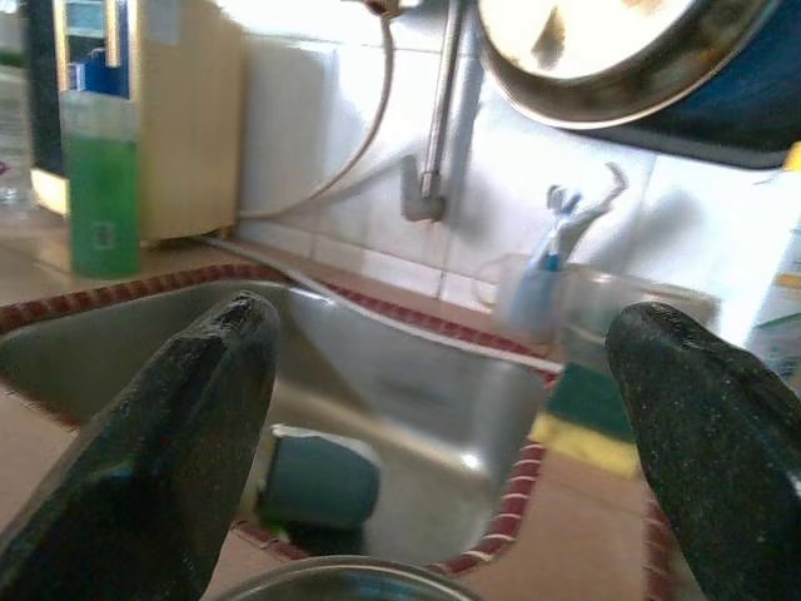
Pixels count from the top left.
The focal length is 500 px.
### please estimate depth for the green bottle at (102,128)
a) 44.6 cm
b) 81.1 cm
a)

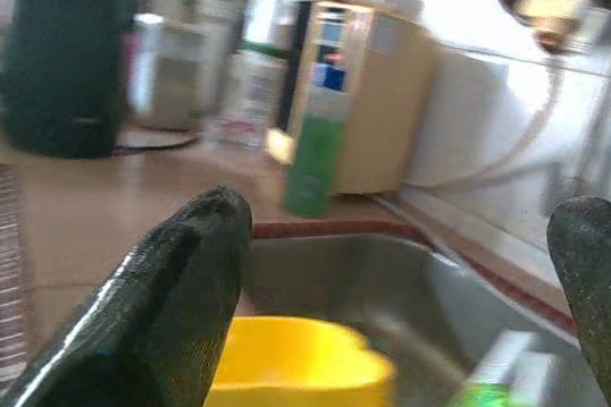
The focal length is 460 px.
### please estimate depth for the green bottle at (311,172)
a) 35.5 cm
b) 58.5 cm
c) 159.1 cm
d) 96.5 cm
b)

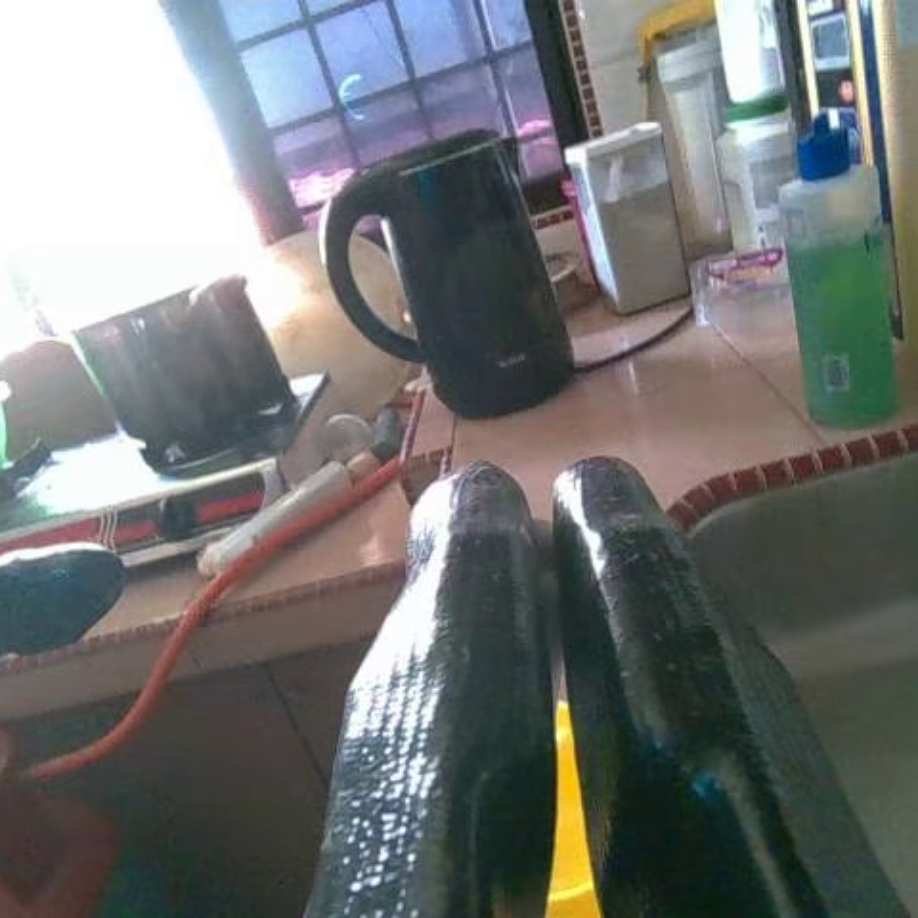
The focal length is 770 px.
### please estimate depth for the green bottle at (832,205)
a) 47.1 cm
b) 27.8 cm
a)

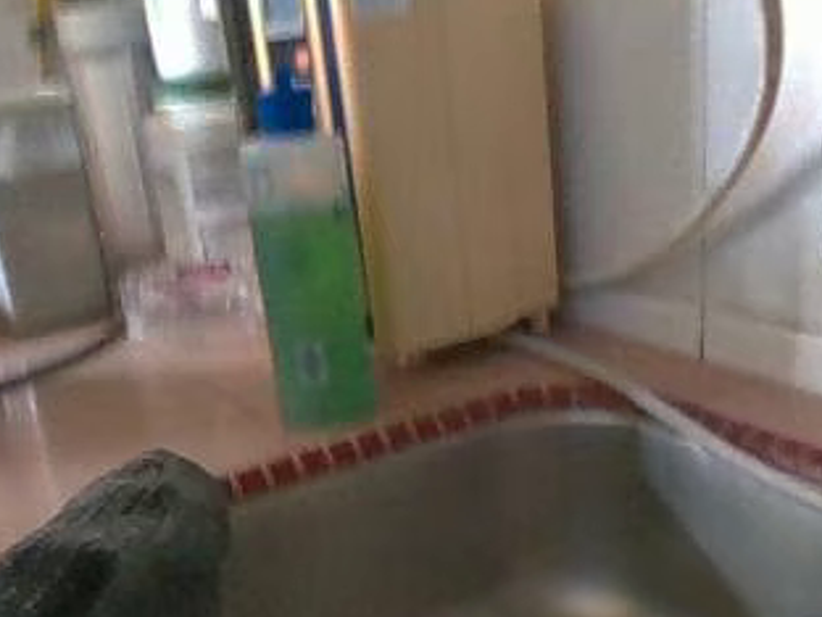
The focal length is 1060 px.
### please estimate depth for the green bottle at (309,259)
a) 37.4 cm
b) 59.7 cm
b)

